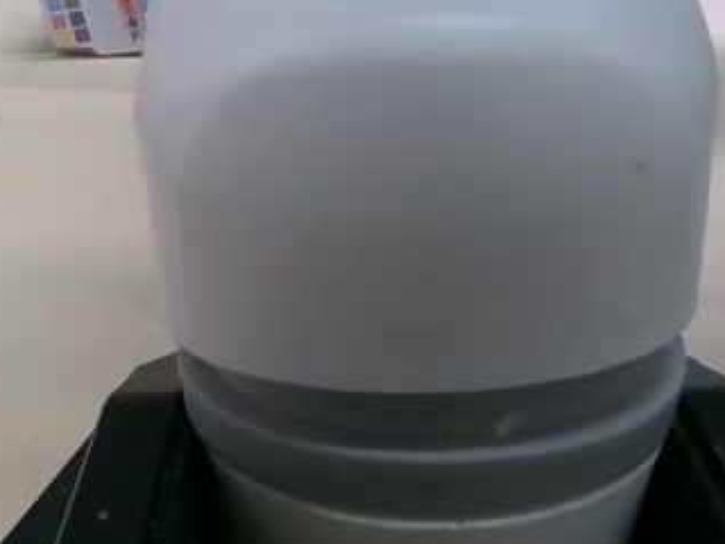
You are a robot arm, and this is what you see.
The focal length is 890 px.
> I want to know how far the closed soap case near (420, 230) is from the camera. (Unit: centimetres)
5.8 centimetres
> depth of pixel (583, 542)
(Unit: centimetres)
7.0 centimetres
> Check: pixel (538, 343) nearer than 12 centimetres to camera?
Yes
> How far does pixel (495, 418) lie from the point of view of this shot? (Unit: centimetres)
6.2 centimetres
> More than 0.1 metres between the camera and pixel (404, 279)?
No
